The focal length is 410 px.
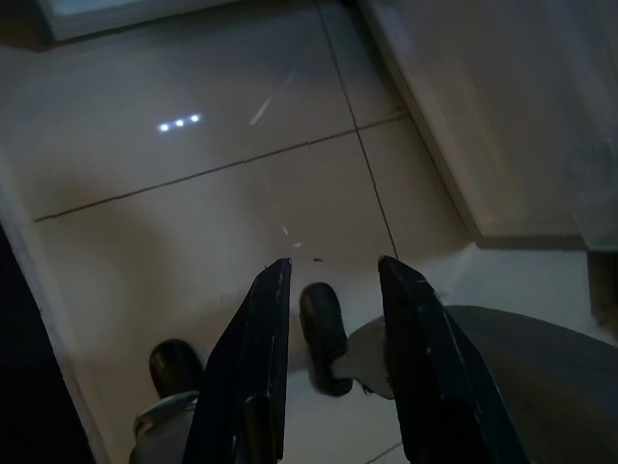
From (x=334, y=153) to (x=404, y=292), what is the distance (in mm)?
666

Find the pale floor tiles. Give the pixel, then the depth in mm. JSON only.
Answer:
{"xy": [189, 194], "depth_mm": 661}

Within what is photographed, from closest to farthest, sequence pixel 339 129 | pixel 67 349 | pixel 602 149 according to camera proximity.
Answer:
1. pixel 602 149
2. pixel 67 349
3. pixel 339 129

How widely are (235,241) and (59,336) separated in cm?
29.1

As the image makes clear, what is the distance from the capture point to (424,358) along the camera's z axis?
0.08 meters

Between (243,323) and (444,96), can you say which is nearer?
(243,323)

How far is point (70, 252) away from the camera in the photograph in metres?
0.60

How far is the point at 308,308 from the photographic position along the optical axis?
69.4 centimetres

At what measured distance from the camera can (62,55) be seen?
0.60 metres

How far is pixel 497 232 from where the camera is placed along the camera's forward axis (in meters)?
0.69

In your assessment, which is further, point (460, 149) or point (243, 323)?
point (460, 149)

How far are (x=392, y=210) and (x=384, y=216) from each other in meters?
0.02

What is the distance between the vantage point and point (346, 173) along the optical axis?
74.7cm

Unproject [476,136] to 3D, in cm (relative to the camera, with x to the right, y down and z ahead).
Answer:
(27.2, -15.5, 65.4)

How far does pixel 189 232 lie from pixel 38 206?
21.5 cm

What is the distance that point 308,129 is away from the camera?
72.7cm

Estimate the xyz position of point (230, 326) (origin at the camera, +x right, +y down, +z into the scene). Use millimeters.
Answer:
(-17, 20, 86)

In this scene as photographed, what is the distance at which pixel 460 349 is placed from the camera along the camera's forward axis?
3.10 inches
